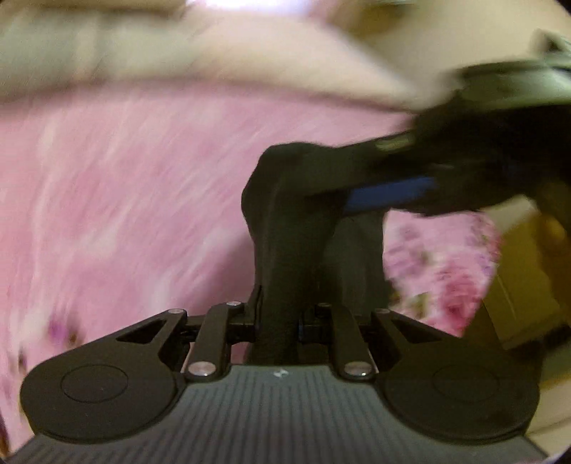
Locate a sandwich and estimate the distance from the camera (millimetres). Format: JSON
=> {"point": null, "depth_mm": null}
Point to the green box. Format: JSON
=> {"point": null}
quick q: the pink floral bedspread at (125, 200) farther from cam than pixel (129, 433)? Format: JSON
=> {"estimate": true}
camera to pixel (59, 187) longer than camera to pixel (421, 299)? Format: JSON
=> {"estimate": false}
